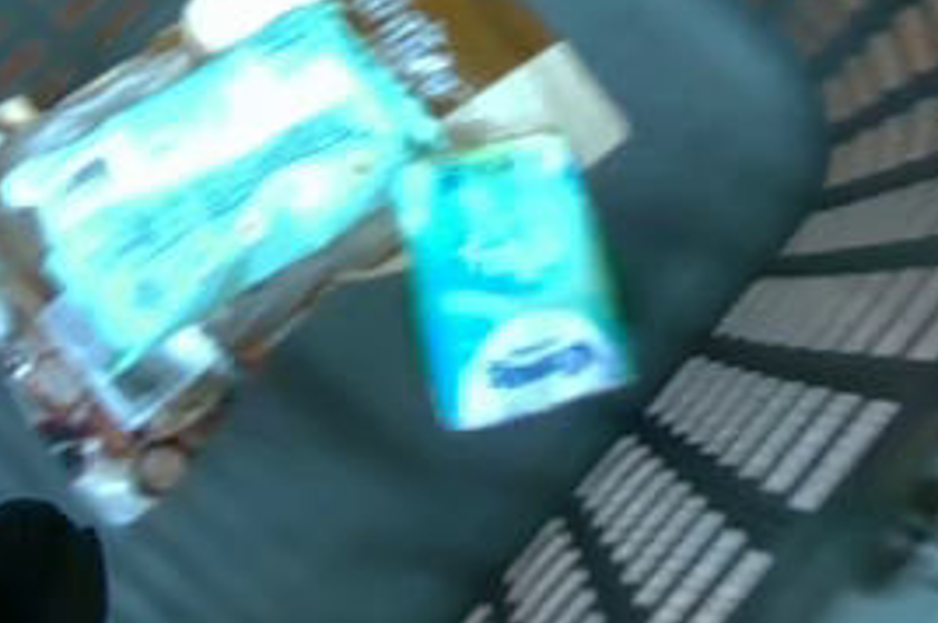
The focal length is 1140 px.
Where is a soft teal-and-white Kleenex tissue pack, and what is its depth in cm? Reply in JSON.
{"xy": [491, 201], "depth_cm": 30.9}
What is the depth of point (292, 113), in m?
0.37
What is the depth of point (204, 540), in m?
0.40
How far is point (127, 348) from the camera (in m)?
0.35
